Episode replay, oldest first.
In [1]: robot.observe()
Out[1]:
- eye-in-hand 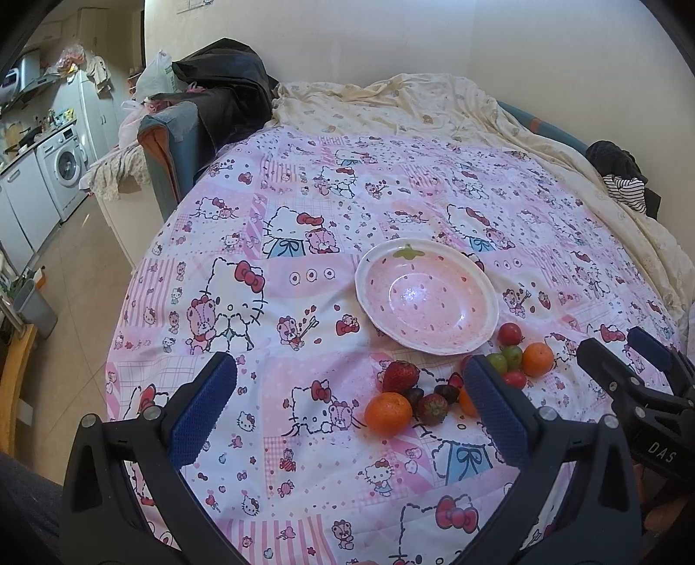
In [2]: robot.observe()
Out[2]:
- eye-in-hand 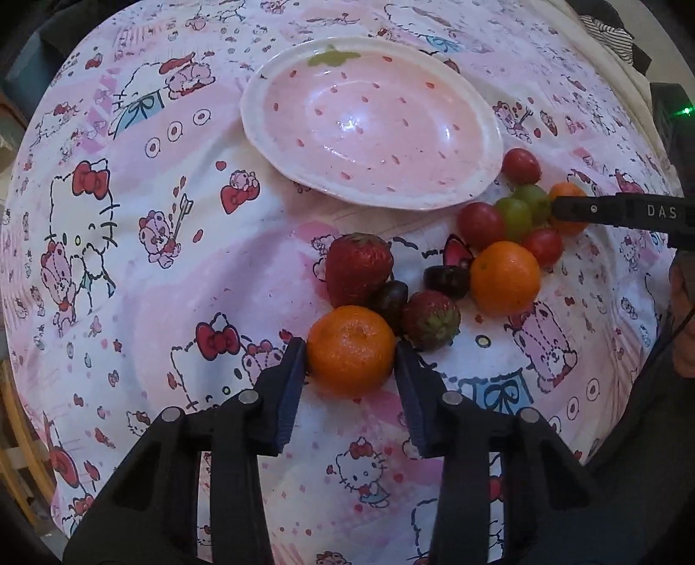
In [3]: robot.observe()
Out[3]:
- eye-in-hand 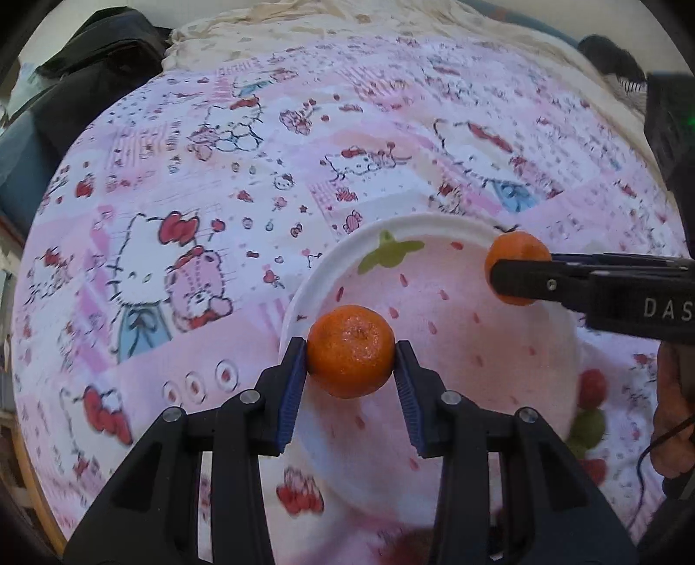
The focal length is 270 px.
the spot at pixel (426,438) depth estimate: 0.06 m.
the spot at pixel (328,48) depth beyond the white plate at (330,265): 0.23 m.
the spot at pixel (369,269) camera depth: 0.17 m.
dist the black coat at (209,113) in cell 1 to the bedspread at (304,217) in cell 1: 0.42 m.
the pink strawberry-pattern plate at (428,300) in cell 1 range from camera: 0.35 m.
